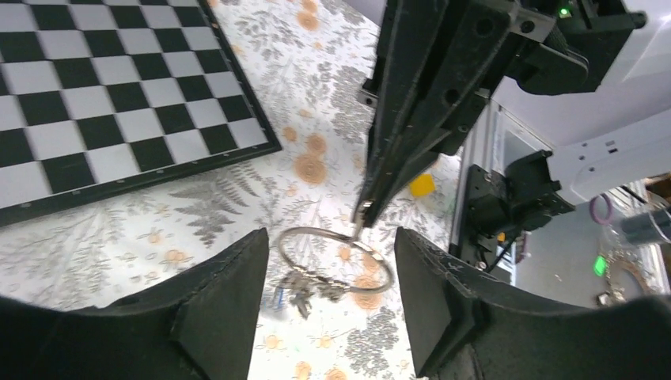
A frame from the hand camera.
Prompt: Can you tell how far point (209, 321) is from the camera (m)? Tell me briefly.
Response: Point (209, 321) has a depth from the camera of 0.081 meters.

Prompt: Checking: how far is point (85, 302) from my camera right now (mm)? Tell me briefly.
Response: Point (85, 302) sits 291 millimeters from the camera.

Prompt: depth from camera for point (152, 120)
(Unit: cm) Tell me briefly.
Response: Point (152, 120) appears at a camera distance of 35.9 centimeters.

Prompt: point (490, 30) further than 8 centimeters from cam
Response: yes

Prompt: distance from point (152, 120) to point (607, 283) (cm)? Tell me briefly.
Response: Going straight from point (152, 120) to point (607, 283) covers 80.4 centimeters.

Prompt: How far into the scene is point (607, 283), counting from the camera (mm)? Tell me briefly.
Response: In this image, the depth of point (607, 283) is roughly 640 millimeters.

